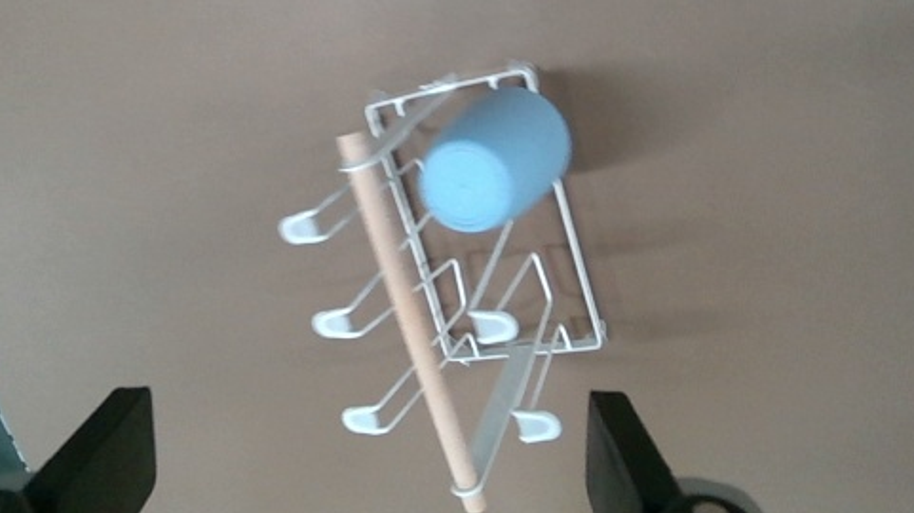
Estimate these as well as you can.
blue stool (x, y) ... Not in frame.
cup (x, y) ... 493,164
